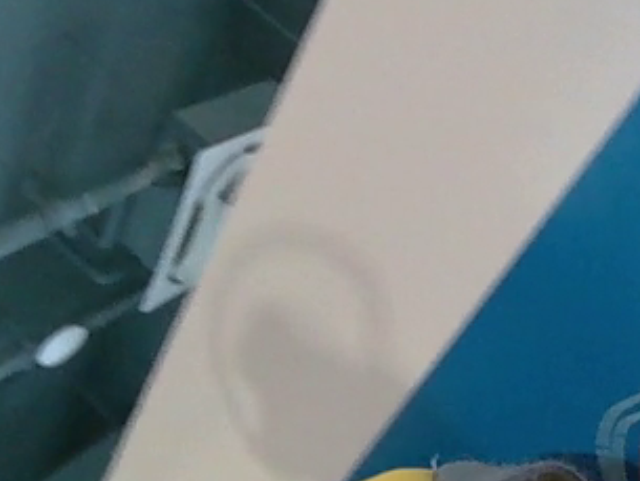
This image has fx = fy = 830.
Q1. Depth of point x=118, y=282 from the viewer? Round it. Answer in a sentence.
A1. From where the picture was taken, point x=118, y=282 is about 3.6 meters away.

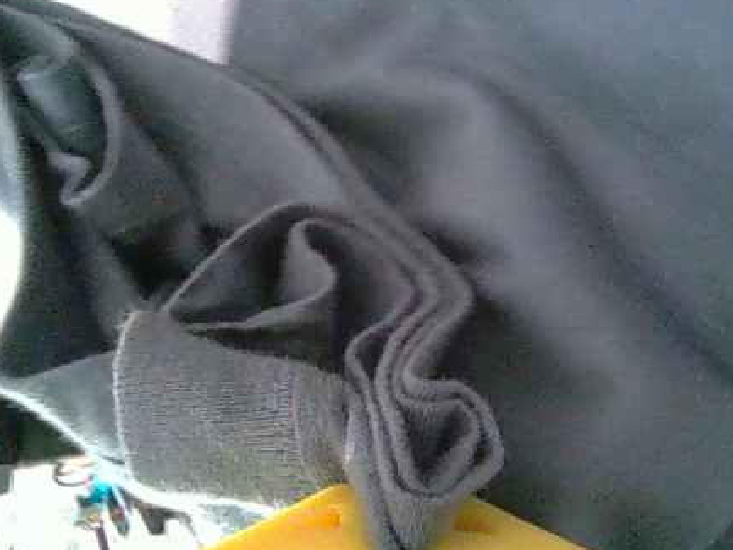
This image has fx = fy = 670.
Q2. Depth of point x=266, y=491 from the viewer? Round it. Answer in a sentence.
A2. From where the picture was taken, point x=266, y=491 is about 0.1 meters away.

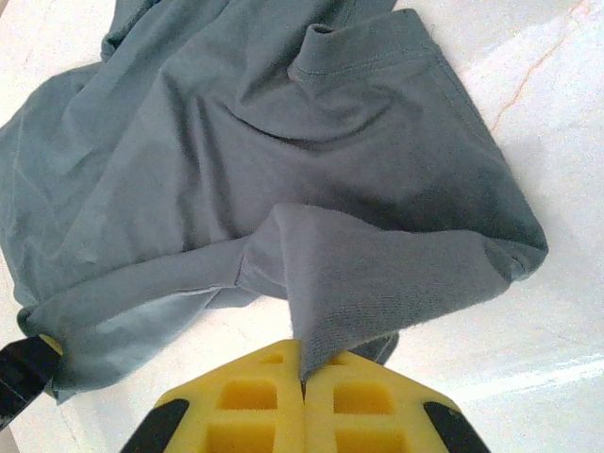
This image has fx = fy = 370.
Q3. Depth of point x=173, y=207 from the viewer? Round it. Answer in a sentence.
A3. From where the picture was taken, point x=173, y=207 is about 0.3 meters away.

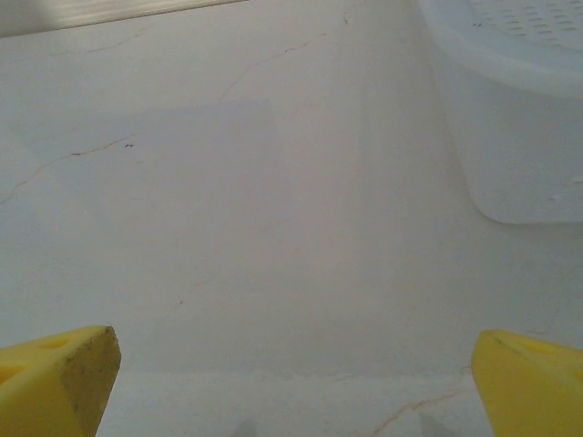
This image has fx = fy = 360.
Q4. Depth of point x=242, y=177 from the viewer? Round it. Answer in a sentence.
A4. From where the picture was taken, point x=242, y=177 is about 0.2 meters away.

